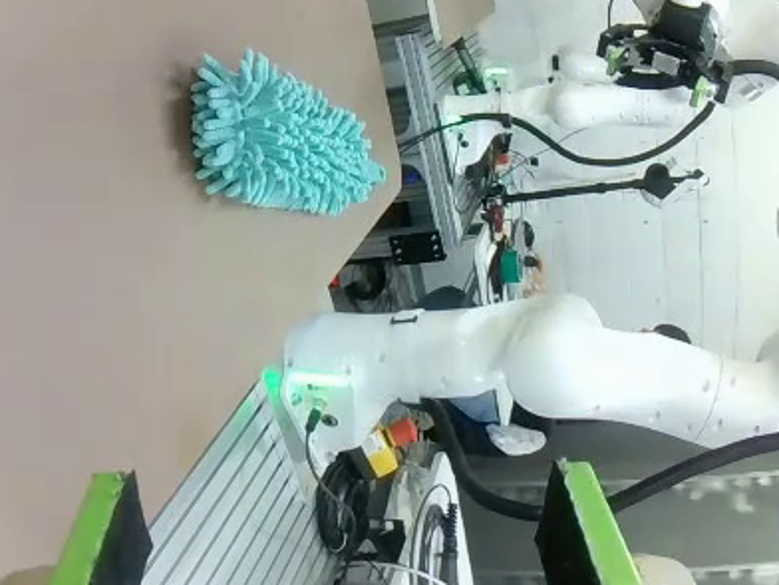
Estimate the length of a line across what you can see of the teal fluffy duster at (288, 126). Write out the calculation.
True size ≈ 11.0 cm
Edges: (279, 206), (295, 78)
Size in pixels = √((295 - 279)² + (206 - 78)²) = 129 px
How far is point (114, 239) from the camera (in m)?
0.427
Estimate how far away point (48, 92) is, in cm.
37.7
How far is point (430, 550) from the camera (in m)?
1.109
